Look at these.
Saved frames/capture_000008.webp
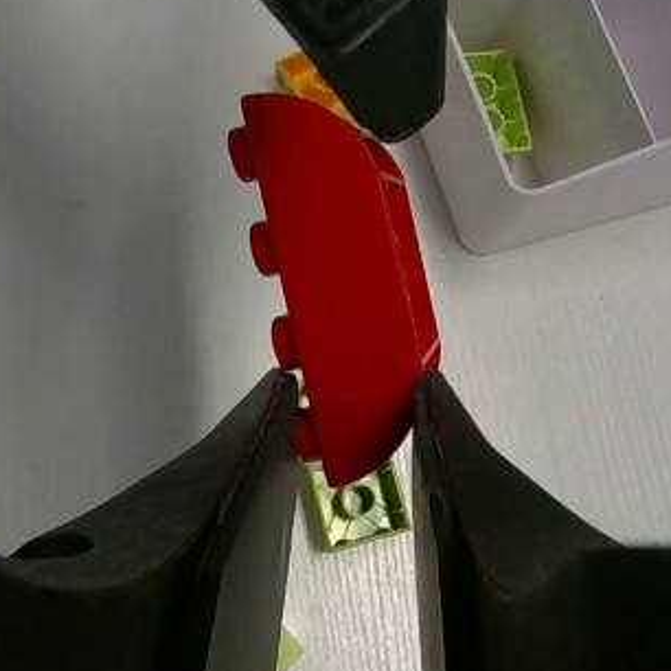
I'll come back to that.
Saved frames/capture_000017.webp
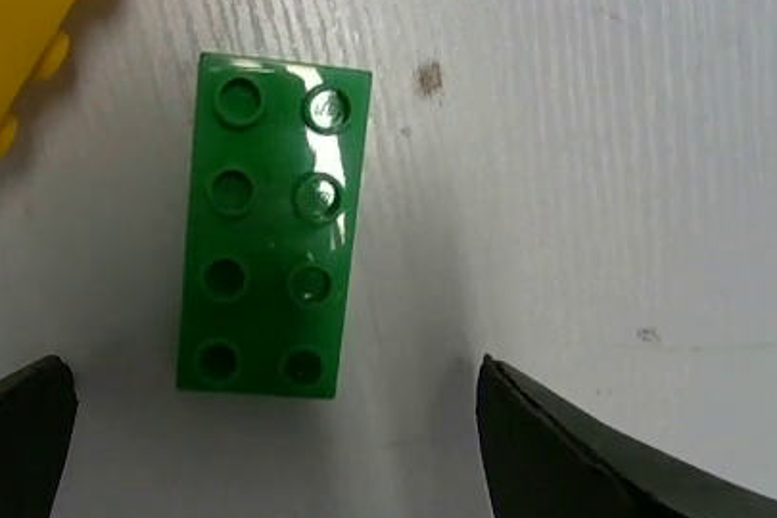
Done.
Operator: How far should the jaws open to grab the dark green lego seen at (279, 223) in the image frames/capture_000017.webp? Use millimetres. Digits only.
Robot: 31
